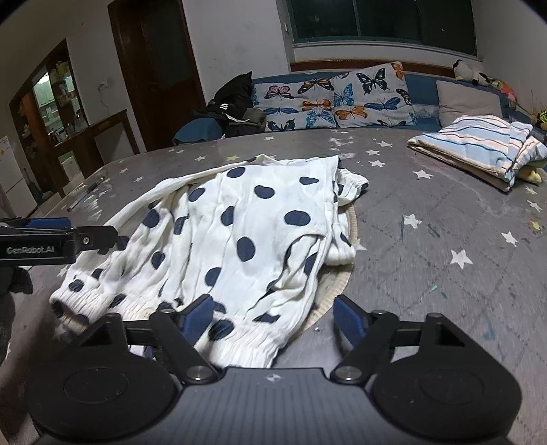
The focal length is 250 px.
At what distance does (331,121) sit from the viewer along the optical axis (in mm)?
1524

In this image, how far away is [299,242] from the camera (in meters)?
0.190

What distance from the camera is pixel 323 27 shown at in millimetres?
1842

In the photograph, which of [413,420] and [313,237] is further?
[313,237]

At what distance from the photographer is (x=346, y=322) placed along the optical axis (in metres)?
0.111

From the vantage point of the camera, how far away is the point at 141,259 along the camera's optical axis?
219 mm

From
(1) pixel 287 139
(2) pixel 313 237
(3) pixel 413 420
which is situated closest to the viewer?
(3) pixel 413 420

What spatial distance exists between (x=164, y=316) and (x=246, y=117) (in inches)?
62.84

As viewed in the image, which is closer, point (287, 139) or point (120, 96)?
point (287, 139)

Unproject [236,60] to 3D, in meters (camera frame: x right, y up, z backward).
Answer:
(-0.293, 1.446, -1.699)

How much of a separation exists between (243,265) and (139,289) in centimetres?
10.0

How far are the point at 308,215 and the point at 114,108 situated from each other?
2934 mm

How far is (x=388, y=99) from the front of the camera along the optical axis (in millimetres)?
1428

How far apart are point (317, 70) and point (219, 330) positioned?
2.326m

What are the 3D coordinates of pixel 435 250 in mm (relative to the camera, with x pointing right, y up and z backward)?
(148, -12, -199)

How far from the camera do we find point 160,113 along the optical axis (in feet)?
7.384

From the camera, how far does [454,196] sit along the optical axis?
0.255 metres
